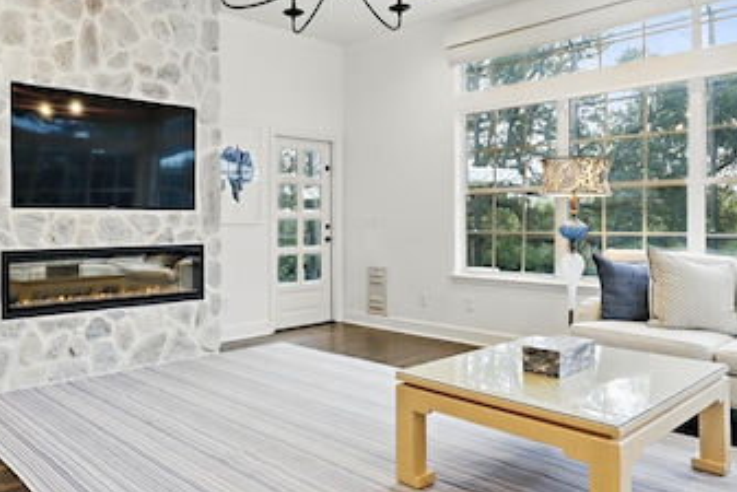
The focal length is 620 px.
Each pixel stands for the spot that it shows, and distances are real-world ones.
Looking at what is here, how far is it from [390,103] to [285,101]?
1039mm

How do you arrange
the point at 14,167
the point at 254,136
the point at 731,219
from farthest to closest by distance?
the point at 254,136, the point at 731,219, the point at 14,167

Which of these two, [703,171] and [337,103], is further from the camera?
[337,103]

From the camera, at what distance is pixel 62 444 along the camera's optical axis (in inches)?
114

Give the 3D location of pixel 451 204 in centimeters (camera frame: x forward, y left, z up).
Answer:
(578, -70, 39)

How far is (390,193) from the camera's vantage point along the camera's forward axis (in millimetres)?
6207

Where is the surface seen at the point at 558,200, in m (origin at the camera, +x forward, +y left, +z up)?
(5.34, -1.48, 0.39)

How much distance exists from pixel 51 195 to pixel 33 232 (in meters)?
0.28

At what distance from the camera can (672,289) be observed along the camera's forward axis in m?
3.97

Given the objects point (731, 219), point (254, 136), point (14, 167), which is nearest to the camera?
point (14, 167)

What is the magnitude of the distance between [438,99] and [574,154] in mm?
1294

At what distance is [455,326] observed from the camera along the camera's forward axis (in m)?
5.77

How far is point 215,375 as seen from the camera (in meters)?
4.26

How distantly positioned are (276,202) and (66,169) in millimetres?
2256

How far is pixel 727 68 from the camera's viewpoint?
4.48 metres

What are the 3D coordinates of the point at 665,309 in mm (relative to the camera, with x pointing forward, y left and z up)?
(3969, -1670, -351)

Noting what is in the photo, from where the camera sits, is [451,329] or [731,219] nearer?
[731,219]

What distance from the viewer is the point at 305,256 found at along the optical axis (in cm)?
635

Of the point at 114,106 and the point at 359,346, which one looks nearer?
the point at 114,106

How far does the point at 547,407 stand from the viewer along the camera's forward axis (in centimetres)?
229

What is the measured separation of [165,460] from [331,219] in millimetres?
4046

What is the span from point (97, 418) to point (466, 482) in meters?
1.96

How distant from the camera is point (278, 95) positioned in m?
5.90
